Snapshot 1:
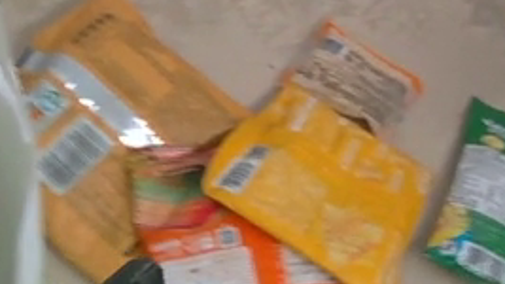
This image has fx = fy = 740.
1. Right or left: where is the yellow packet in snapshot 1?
right
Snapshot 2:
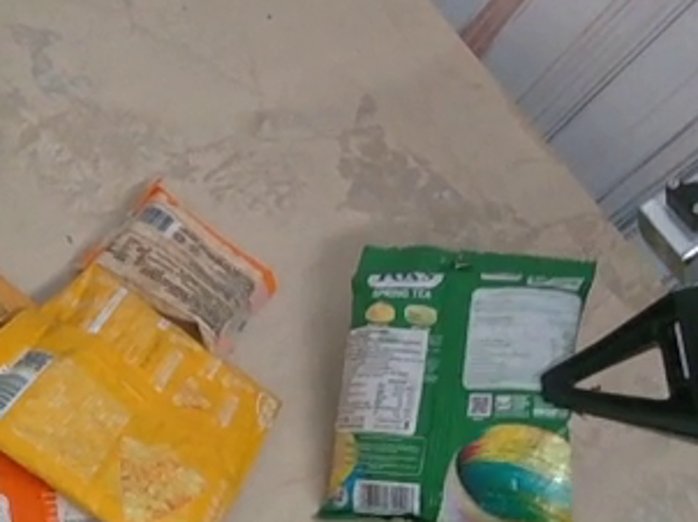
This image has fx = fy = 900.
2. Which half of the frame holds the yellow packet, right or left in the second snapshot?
left
